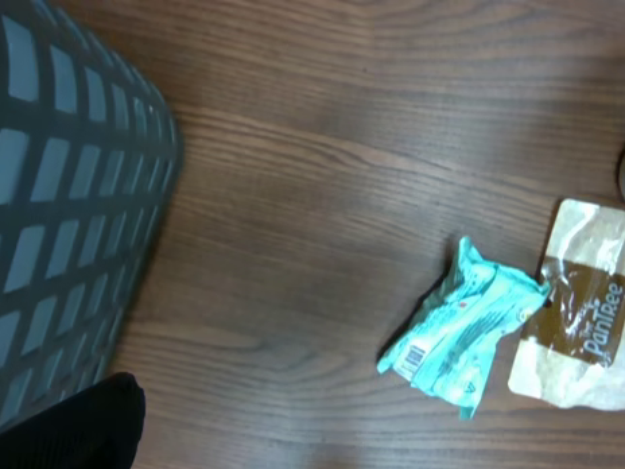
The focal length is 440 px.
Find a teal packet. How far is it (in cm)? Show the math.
Location: (486, 298)
Edge pixels: (424, 391), (502, 266)
Apparent size = √((502 - 424)² + (391 - 266)²) = 147 px
Physical size ≈ 11.1 cm
Depth = focal length · physical size / apparent size = 440 · 11.1 / 147 = 33.2 cm
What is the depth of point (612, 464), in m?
0.36
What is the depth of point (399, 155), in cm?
32.6
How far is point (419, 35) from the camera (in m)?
0.32
